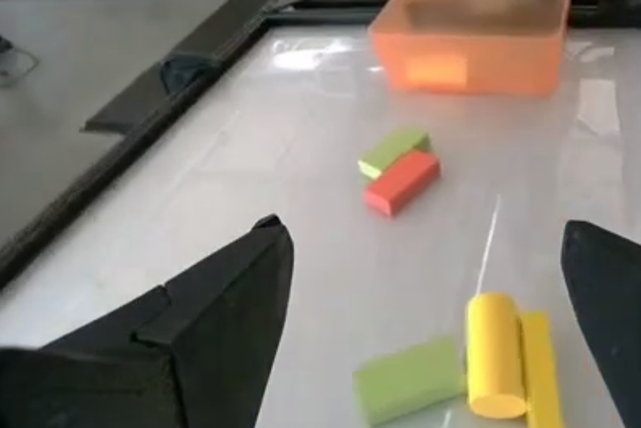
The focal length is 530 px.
If you stood beside the camera facing the same way as the lens, which side is the yellow block at pixel (494,338) on, right or left? right
If the red block at pixel (407,176) and the yellow block at pixel (494,338) were lined up directly in front of the lens without changing how far each is from it, which would be at least partly hidden, the yellow block at pixel (494,338) or the red block at pixel (407,176)? the red block
If the yellow block at pixel (494,338) is the target, which direction of camera turn would correct the aim, right or left? right
